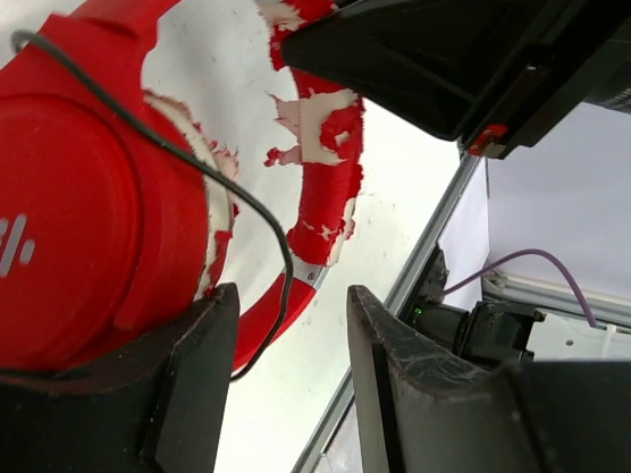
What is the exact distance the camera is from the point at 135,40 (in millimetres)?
107

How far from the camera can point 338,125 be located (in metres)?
0.200

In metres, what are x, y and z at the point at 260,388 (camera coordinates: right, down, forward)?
(-0.041, 0.113, 0.329)

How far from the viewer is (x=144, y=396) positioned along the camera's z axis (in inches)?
2.77

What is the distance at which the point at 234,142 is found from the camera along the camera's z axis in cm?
26.4

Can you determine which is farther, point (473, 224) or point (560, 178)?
point (473, 224)

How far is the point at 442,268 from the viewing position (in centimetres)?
60.1

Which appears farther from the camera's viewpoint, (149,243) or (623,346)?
(623,346)

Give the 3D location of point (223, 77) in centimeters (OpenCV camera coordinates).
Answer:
(-5.2, -8.9, 24.9)

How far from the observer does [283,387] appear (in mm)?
354

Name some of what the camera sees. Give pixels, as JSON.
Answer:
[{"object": "cable", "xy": [213, 177]}]

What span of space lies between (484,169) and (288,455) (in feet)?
1.709

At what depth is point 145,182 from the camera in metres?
0.102

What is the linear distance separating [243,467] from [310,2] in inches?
12.31

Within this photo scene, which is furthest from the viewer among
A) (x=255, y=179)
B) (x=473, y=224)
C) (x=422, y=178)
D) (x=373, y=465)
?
(x=473, y=224)

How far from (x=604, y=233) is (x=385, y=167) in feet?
1.486

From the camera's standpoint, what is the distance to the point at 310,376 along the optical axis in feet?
1.264

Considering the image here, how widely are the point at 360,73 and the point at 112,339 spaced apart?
13.6cm
